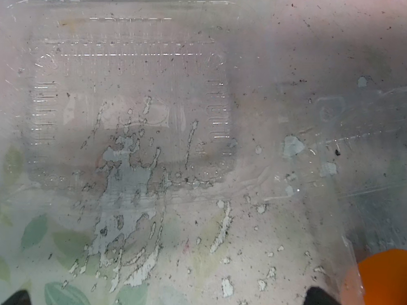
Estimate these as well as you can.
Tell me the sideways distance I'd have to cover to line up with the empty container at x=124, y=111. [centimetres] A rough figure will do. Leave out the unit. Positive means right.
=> -4
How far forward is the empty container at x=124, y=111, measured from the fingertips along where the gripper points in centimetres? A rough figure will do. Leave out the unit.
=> 16
